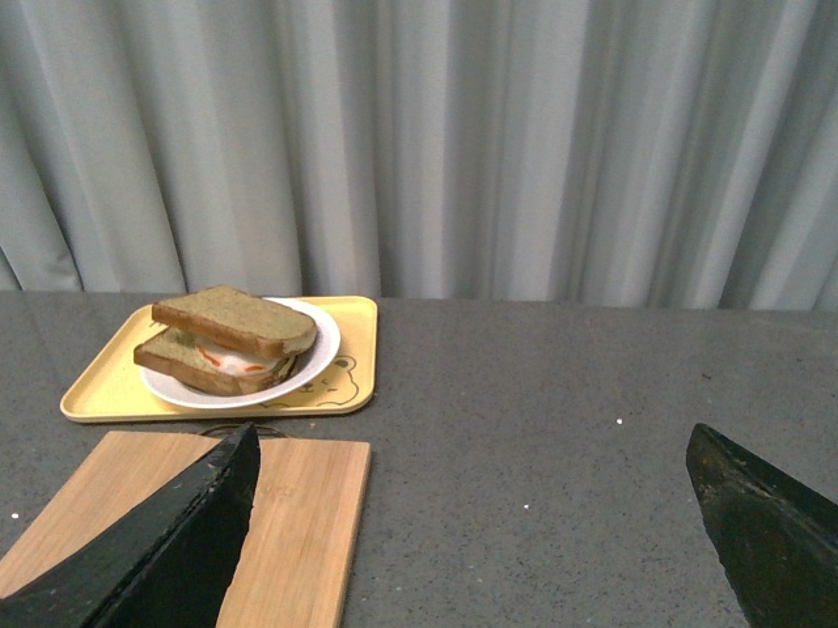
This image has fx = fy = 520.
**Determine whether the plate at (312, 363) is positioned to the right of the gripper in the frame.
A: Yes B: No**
B: No

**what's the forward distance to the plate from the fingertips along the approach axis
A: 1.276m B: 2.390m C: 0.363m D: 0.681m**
C: 0.363m

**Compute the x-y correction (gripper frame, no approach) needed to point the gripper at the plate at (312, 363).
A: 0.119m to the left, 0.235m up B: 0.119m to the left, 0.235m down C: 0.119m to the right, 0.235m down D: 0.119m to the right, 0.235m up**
B: 0.119m to the left, 0.235m down

